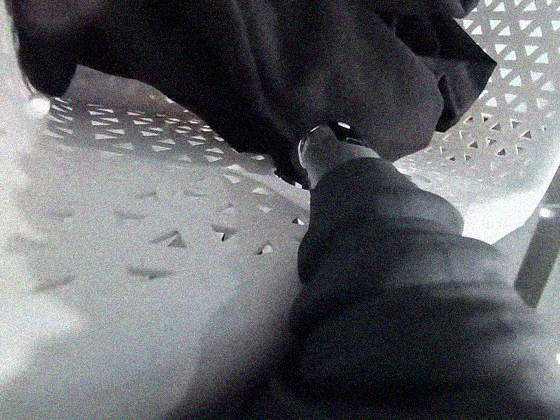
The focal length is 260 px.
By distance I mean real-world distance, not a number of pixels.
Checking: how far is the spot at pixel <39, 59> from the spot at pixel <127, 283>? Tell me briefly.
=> Looks like 11.9 centimetres.
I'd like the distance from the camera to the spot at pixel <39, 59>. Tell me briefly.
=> 10.8 centimetres.
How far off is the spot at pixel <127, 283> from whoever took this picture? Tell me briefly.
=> The camera is 5.2 centimetres from the spot at pixel <127, 283>.
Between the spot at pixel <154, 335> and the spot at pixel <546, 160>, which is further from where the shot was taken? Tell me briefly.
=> The spot at pixel <546, 160> is further.
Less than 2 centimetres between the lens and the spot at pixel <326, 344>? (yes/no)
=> no
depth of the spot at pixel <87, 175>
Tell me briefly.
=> About 8.0 centimetres.
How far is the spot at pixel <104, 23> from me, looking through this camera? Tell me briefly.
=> The depth is 9.6 centimetres.
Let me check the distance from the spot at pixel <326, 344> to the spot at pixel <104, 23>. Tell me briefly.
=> ~12.6 centimetres
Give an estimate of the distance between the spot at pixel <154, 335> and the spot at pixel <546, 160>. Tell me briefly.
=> My estimate is 22.2 centimetres.
